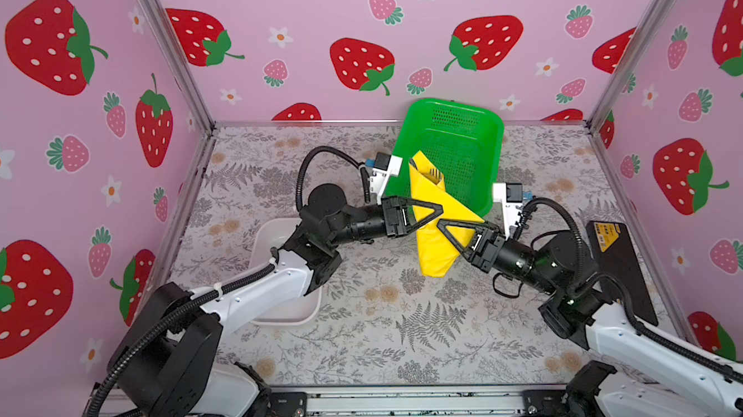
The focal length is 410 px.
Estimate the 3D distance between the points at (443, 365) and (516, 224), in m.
0.35
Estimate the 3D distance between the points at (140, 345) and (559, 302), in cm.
56.2
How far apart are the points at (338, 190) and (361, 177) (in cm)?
7.6
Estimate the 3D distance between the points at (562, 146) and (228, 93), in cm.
99.3
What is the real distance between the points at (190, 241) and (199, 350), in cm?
62.6
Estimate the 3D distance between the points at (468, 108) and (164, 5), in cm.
82.8
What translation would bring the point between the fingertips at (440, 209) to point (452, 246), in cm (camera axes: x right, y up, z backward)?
1.6, -5.8, 3.1
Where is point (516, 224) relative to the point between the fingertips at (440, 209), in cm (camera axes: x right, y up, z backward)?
11.8, -2.0, 3.6
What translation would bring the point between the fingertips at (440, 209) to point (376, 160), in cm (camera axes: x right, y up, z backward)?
-10.9, 8.5, -0.6
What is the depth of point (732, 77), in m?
0.78
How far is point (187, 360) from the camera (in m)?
0.43
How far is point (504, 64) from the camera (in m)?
1.13
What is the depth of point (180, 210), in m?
1.10
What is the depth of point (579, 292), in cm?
59.6
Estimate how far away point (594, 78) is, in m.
1.16
